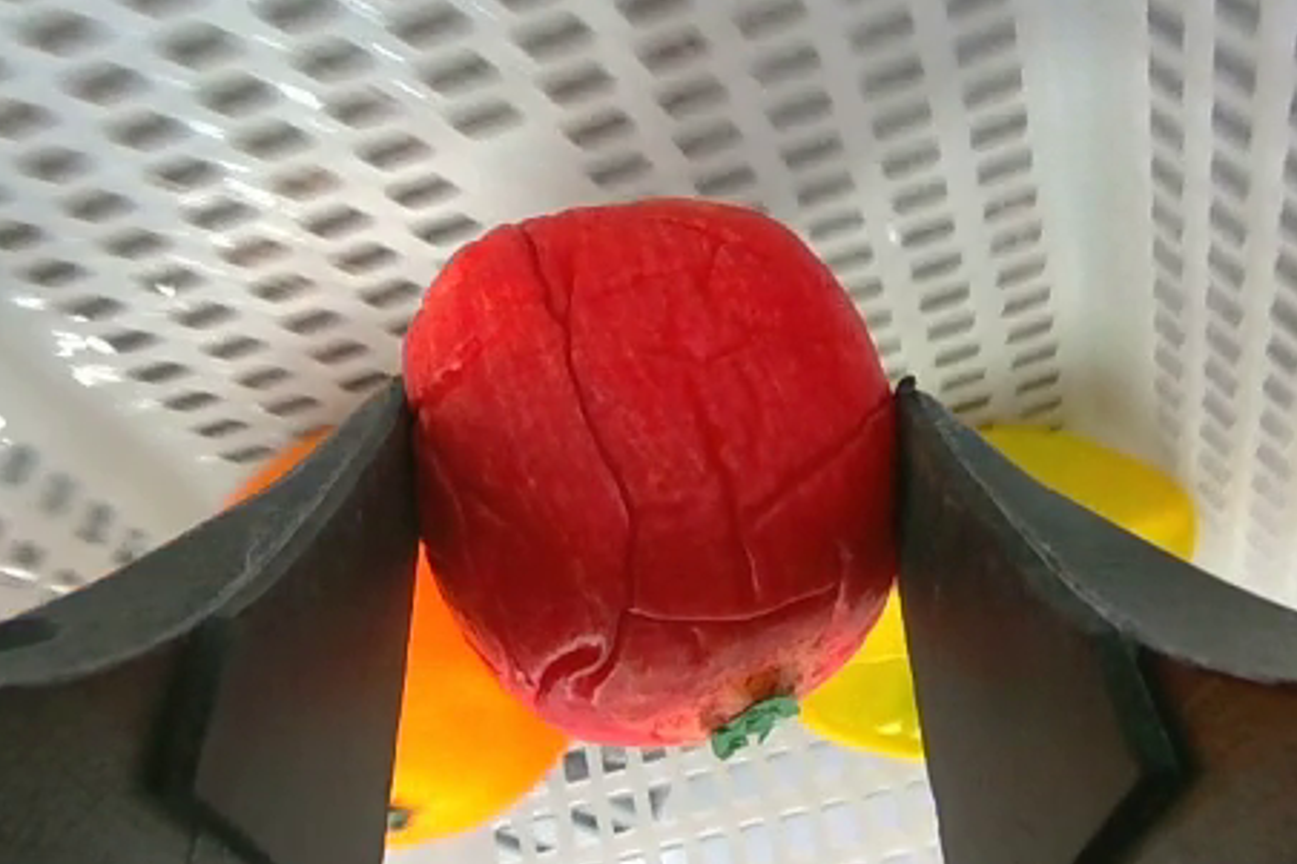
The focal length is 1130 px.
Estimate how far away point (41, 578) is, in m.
0.198
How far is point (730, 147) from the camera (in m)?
0.190
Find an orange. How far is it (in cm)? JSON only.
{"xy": [474, 750], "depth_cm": 18.8}
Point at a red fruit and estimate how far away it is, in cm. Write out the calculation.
Location: (647, 386)
Edges: (625, 207), (690, 740)
Apparent span = √((690 − 625)² + (740 − 207)²) = 537 px
Real span ≈ 6.4 cm
Depth = focal length × real span ÷ apparent span = 1130 × 6.4 ÷ 537 = 13.5 cm
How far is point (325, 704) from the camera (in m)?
0.097
